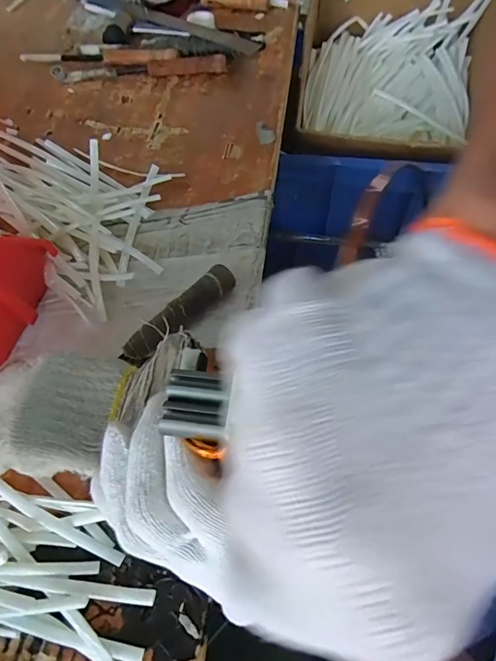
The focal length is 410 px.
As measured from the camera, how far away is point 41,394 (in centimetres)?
26.5

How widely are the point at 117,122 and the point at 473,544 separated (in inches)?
26.56

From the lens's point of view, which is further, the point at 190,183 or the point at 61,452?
the point at 190,183

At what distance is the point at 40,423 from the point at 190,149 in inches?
17.12

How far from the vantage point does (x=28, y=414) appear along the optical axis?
0.851 ft

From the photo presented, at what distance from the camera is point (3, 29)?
2.526 ft

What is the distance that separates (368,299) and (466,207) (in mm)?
40

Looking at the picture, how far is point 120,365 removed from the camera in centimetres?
27.4

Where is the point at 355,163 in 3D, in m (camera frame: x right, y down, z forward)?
(0.176, -0.273, 0.663)

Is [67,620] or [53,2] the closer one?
[67,620]

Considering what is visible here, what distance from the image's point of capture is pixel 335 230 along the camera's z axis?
80.0cm

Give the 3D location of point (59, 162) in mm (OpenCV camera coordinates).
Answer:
(-254, -226, 545)

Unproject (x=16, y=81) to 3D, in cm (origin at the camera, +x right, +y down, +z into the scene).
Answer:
(-38.8, -41.8, 67.9)

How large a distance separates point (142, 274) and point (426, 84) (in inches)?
29.01

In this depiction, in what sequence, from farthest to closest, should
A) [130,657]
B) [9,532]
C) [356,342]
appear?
[9,532], [130,657], [356,342]

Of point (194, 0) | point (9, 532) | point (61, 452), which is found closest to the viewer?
point (61, 452)

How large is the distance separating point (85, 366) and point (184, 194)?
317 millimetres

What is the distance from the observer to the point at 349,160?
66.0 cm

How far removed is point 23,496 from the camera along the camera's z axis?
31.9 centimetres

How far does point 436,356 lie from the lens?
9.6 centimetres

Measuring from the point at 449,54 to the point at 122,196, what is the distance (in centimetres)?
72.0

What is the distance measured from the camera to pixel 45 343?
41.9cm

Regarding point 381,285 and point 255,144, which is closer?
point 381,285
